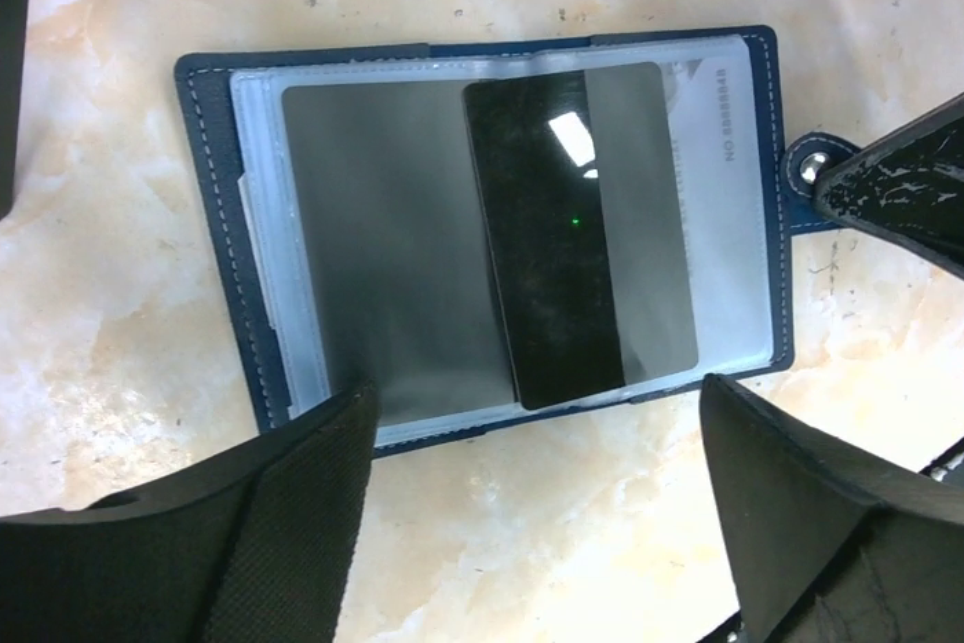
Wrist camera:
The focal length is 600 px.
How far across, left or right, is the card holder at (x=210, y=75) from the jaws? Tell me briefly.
0.077 m to the left, roughly.

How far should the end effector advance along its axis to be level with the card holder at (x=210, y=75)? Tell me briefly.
About 0.048 m along the axis.

